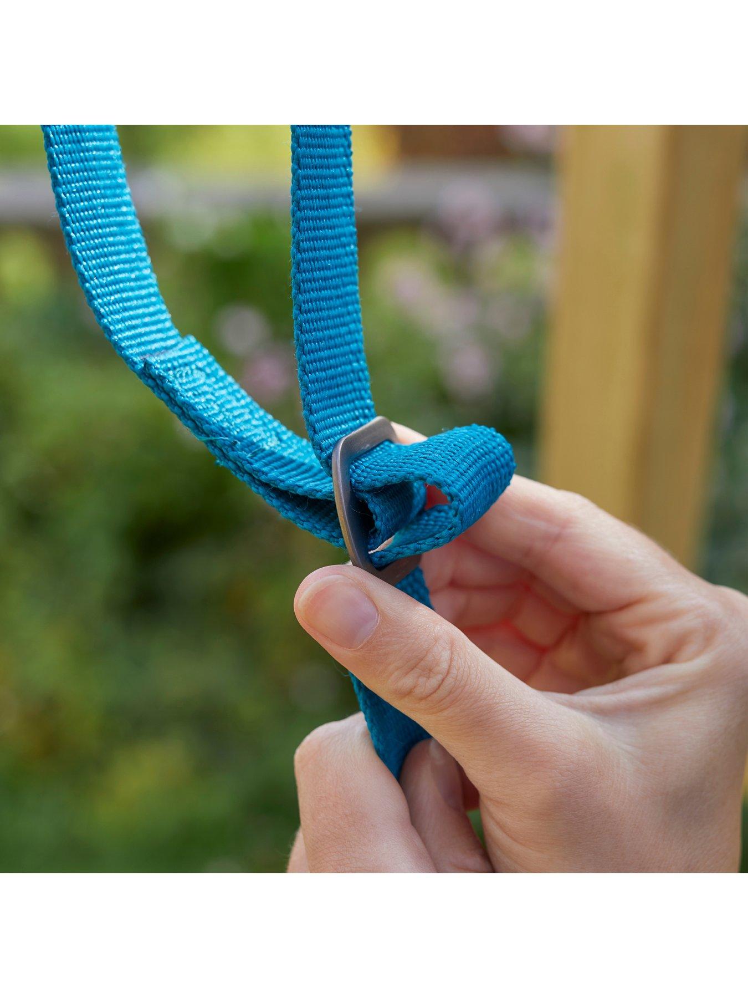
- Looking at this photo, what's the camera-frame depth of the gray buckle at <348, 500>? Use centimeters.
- 31.7 cm
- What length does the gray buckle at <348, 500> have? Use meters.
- 0.035 m
